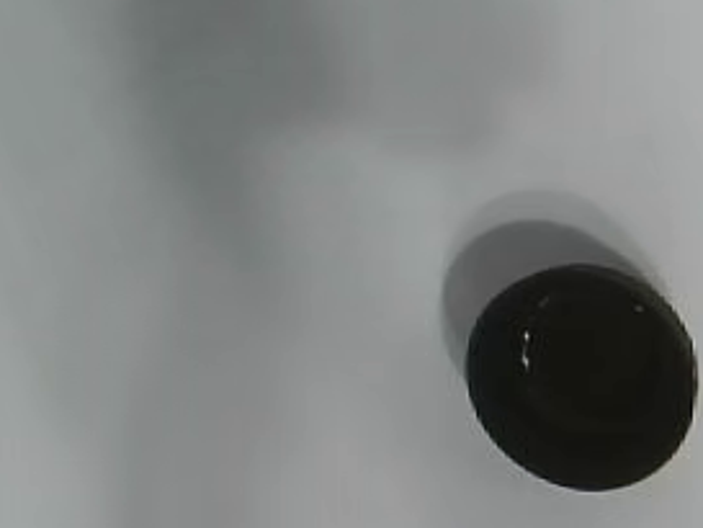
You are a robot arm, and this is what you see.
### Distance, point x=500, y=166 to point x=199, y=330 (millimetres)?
98

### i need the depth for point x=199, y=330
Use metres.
0.363

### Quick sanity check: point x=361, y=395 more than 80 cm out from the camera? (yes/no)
no

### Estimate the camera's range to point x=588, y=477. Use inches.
11.9

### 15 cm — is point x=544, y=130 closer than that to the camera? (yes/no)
no

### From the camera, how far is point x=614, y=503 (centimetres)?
33.3

